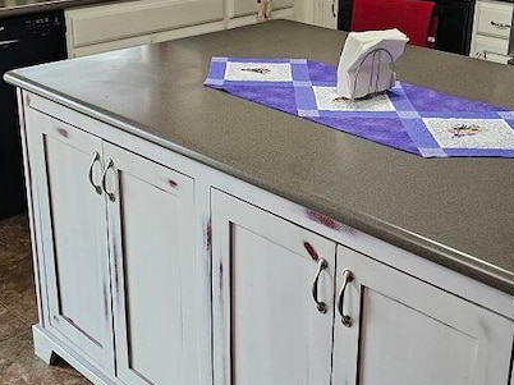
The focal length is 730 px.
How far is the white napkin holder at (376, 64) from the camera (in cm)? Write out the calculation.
Opposite edges: (340, 55), (403, 55)
Actual span ~ 15.9 cm
Apparent span = 403 - 340 = 63 px
Depth = focal length * actual span / apparent span = 730 * 15.9 / 63 = 184.2 cm
